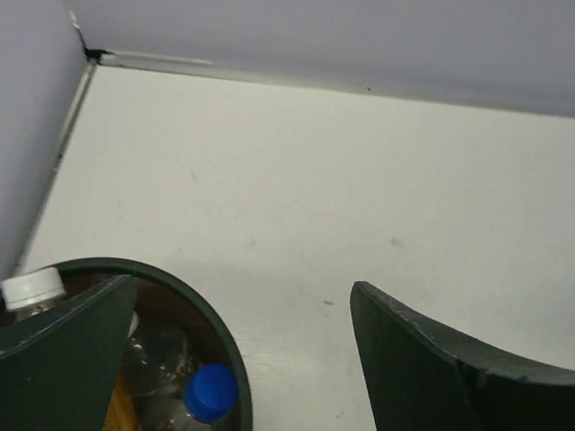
Prompt: Give a pixel on the blue-capped bottle, and its distance along the optical axis in cm. Return JSON.
Response: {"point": [209, 393], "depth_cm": 23.6}

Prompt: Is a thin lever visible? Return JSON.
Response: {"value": false}

